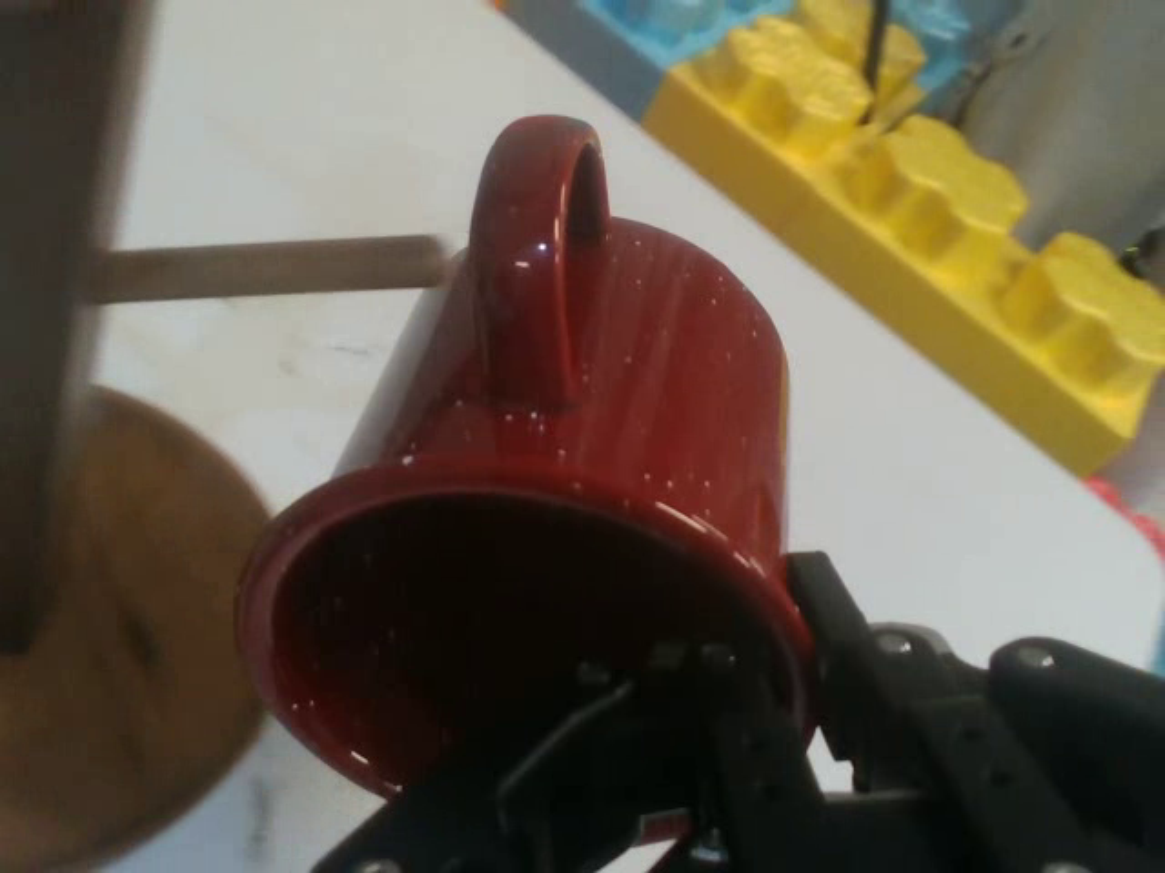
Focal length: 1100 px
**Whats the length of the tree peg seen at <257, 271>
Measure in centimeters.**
6.0 cm.

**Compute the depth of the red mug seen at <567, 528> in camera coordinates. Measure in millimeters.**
215 mm.

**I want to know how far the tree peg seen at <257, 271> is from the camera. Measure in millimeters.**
199 mm.

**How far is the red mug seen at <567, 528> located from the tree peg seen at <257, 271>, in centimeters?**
7.5 cm.

